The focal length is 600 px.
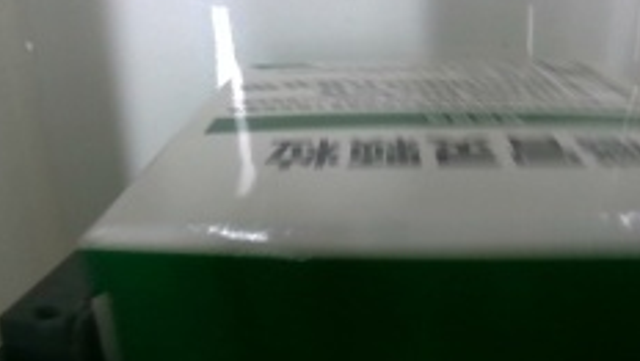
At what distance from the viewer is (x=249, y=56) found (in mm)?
151

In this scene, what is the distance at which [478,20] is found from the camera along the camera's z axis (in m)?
0.146

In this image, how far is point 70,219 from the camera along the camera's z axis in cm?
16.5

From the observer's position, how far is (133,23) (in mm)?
150

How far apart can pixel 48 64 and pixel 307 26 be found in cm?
6.4

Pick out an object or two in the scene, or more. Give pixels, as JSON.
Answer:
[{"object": "small box", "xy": [481, 271]}]

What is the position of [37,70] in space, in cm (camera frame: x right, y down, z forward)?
(-6.8, -2.7, 15.4)

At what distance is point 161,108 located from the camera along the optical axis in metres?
0.155

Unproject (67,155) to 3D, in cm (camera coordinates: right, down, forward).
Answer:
(-6.3, -0.6, 16.0)

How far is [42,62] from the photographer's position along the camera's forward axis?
153mm

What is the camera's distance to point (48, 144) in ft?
0.522

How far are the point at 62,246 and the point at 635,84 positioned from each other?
0.157 m

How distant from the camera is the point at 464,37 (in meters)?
0.147

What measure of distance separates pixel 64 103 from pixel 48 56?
0.012 metres
